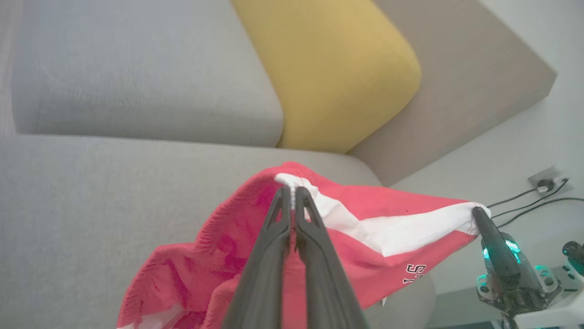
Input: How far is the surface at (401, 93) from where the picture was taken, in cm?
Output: Roughly 65.3 cm.
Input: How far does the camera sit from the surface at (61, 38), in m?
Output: 0.353 m from the camera.
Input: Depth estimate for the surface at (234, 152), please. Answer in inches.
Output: Approximately 17.3 in.
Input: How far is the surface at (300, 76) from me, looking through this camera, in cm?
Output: The depth is 68.9 cm.
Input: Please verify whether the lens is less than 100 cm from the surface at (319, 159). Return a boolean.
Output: true
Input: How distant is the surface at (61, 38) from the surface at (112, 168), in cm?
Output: 28.3 cm or so.
